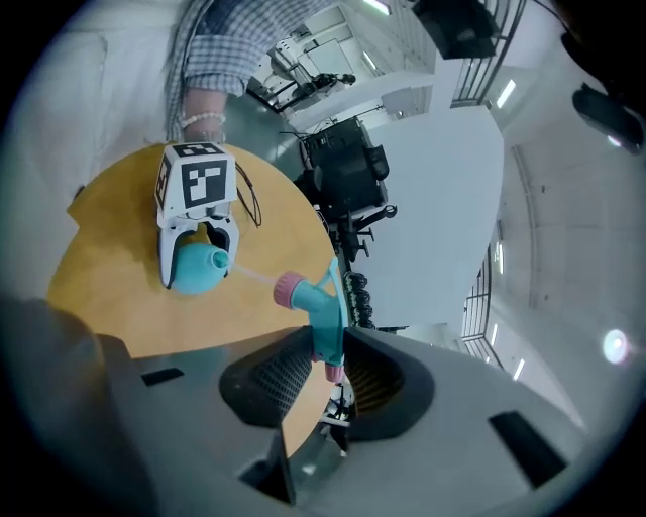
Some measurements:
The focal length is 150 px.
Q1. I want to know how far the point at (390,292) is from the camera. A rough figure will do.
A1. 2.6 meters.

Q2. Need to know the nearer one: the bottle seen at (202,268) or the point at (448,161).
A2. The bottle seen at (202,268).

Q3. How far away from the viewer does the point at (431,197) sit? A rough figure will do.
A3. 2.0 meters.

